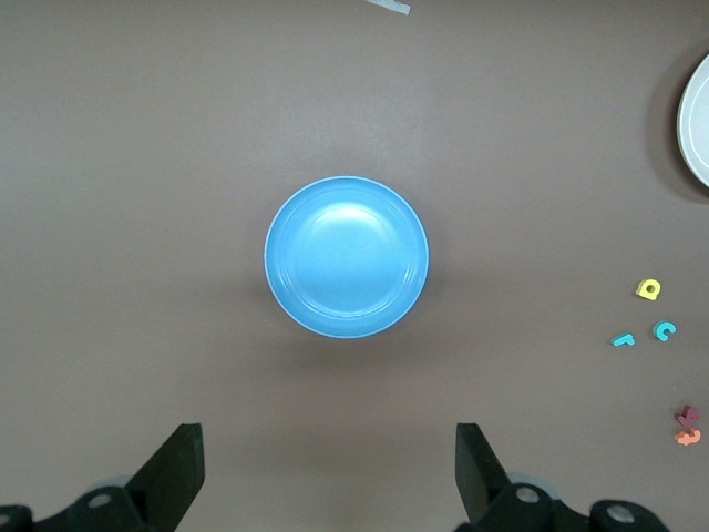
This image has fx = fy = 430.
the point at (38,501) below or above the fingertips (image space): Below.
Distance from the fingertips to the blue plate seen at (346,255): 38 cm.
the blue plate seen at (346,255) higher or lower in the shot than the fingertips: Higher.
